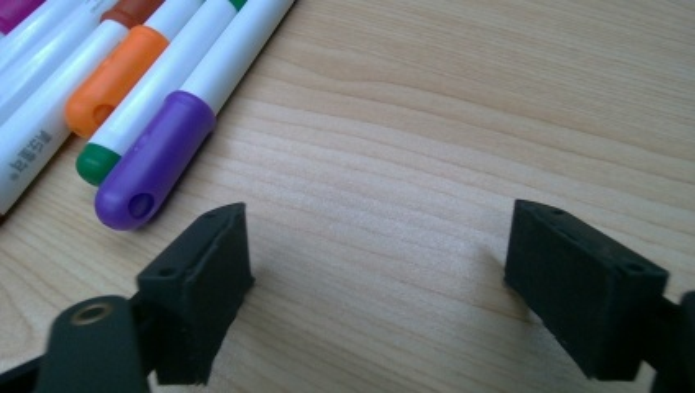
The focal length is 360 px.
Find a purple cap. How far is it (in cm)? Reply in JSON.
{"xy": [138, 184], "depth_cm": 9.9}
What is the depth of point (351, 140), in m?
0.128
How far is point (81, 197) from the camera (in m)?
0.117
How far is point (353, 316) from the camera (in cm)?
9.8
